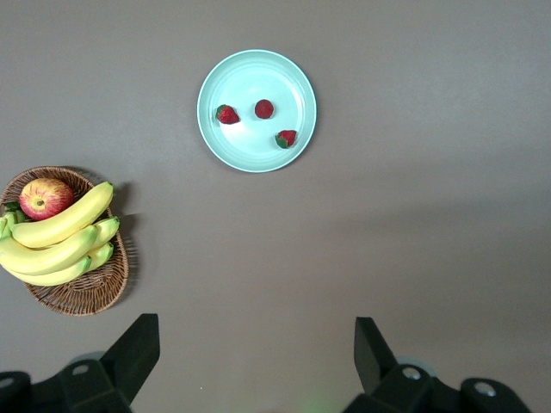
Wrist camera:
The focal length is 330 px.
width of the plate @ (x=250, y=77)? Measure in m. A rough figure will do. That'd be about 0.20m.
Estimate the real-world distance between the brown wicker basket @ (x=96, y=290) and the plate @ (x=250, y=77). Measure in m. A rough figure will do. My estimate is 0.49m.
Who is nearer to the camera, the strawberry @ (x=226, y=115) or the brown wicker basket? The strawberry, I think.
